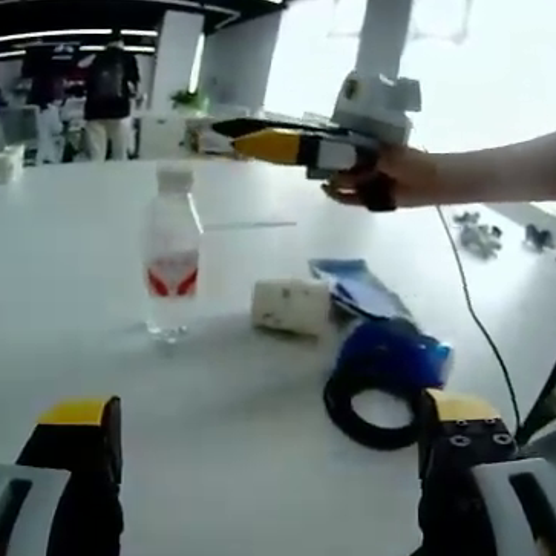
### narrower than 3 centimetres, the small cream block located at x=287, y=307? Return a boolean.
false

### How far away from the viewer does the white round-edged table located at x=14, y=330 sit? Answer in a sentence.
The picture puts the white round-edged table located at x=14, y=330 at a depth of 28.2 centimetres.

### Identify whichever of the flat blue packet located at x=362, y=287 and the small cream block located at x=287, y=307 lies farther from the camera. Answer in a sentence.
Comparing how far the flat blue packet located at x=362, y=287 and the small cream block located at x=287, y=307 are from the camera, the farther is the flat blue packet.

